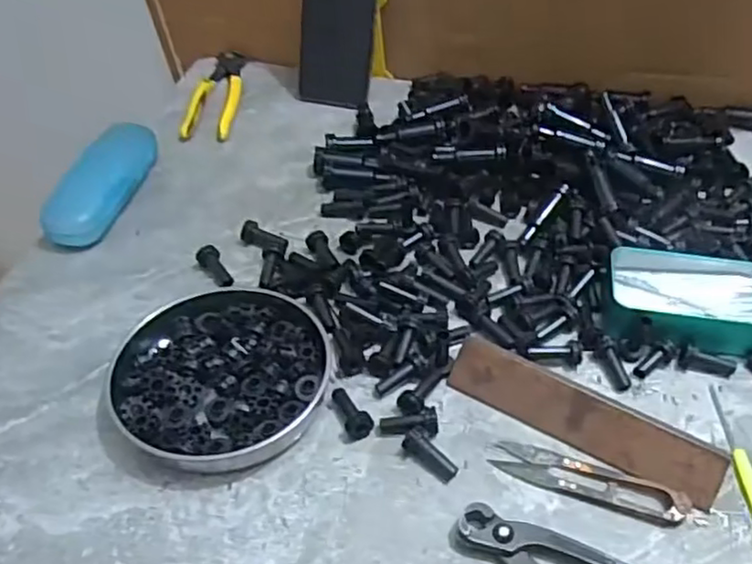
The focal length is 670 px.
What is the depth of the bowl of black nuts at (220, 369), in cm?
45.0
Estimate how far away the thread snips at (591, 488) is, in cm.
41.0
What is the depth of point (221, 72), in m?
0.70
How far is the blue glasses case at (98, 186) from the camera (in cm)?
57.4
